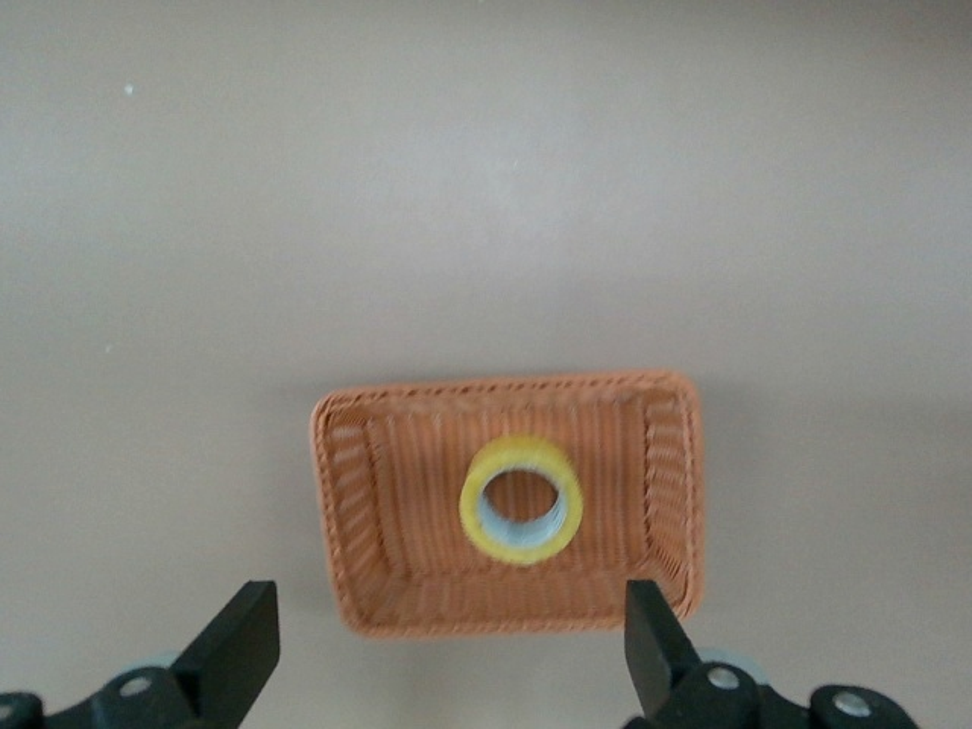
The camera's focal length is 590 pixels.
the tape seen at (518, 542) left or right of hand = Right
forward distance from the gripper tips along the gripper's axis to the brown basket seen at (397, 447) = 0.412m
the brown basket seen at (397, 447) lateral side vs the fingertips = Left
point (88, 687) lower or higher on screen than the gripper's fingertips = Lower
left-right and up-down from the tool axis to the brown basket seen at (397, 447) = Left: 0.082m, then down: 0.049m
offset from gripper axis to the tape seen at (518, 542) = Right: 0.036m, then down: 0.133m
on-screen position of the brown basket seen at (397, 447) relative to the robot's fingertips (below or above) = Above
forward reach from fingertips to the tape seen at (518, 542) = 0.378m
